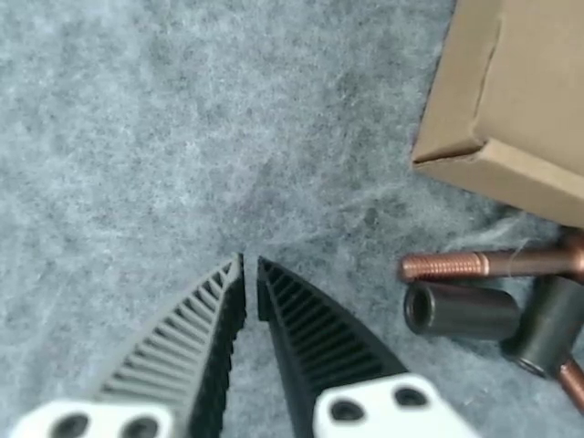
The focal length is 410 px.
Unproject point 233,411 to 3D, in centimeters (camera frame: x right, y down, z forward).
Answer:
(-1.9, 6.3, 13.5)

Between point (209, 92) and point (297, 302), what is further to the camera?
point (209, 92)

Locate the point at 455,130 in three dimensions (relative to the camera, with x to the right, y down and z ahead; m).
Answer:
(0.047, -0.026, 0.118)

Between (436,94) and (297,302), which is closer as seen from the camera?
(297,302)

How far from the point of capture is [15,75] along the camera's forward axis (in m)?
0.130

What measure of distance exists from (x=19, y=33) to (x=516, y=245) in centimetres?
18.1

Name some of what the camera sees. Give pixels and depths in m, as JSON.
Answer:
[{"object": "sleeve", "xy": [461, 312], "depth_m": 0.134}, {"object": "bolt", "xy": [484, 265], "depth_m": 0.143}]

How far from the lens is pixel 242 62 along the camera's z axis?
141mm

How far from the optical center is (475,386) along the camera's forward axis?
0.148 meters

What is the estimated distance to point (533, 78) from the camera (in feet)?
0.521

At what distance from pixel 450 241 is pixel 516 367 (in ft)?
0.171

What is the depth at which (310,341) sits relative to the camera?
0.093 meters

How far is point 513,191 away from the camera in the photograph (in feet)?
0.419

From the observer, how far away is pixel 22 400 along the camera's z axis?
126 millimetres

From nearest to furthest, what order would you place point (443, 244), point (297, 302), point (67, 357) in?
point (297, 302), point (67, 357), point (443, 244)

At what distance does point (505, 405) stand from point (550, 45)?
0.454 ft

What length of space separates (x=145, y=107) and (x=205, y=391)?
94mm

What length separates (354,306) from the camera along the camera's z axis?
5.63 inches
